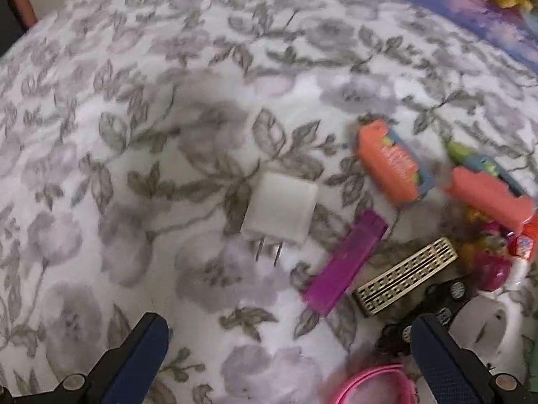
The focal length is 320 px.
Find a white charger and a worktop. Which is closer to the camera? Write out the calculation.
White charger: pixel (281, 210), depth: about 19.8 cm
Worktop: pixel (83, 185), depth: about 22.7 cm
Compare the depths: 19.8 < 22.7
Closer to the camera: white charger
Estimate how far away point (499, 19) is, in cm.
29.2
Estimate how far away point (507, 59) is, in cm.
31.9
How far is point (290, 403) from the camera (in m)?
0.179
